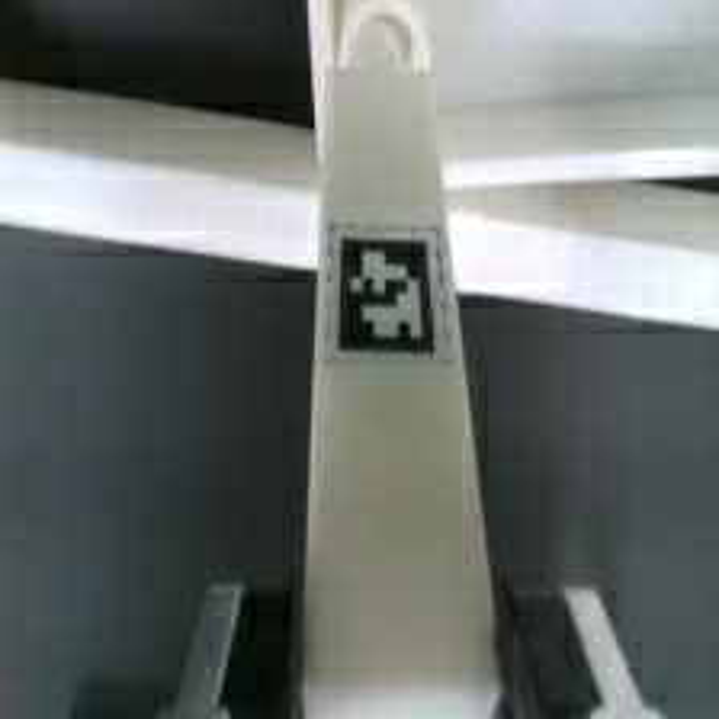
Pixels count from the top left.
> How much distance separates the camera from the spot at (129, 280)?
Approximately 0.245m
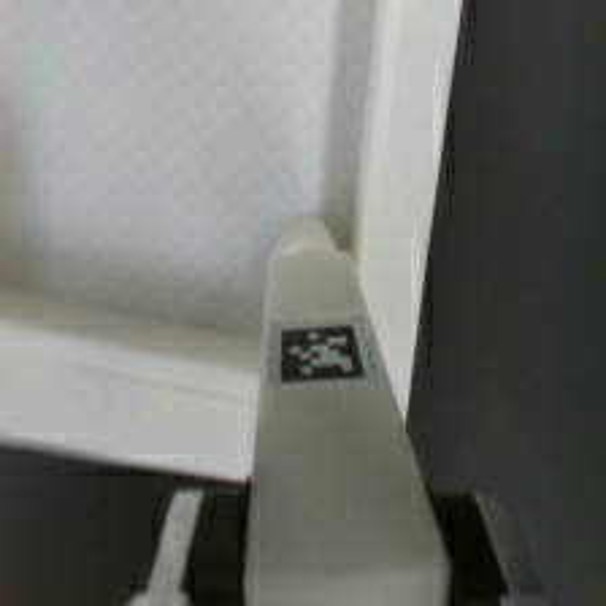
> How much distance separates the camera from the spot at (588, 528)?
Approximately 0.227m
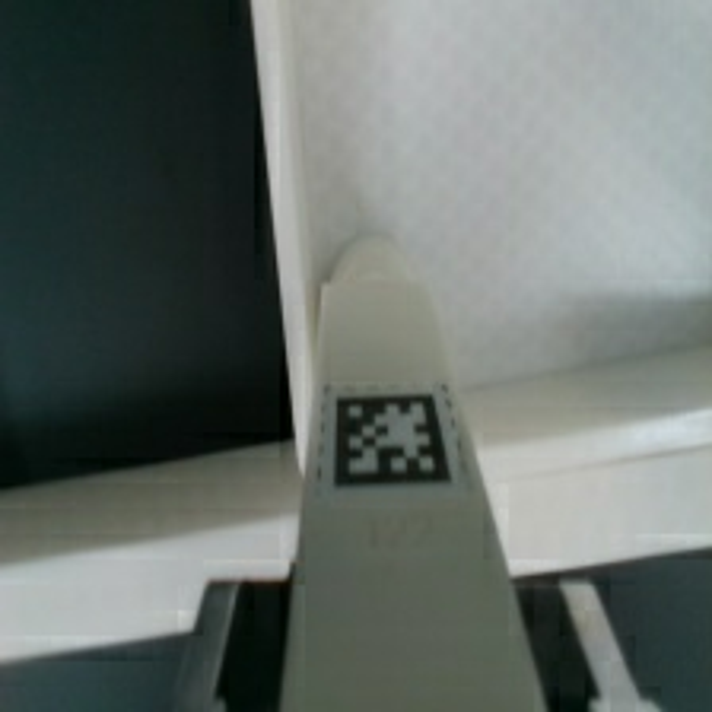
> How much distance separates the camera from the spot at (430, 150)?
Approximately 0.164m
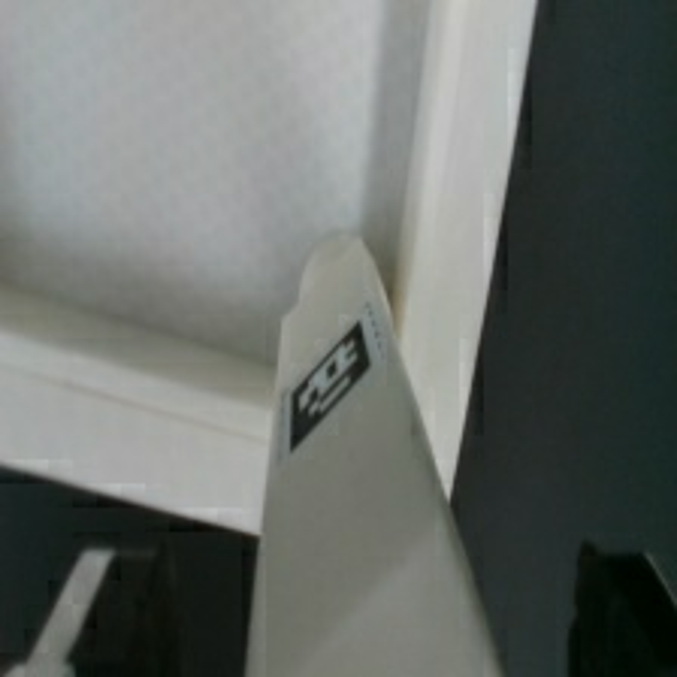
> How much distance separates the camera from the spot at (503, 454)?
Approximately 0.205m
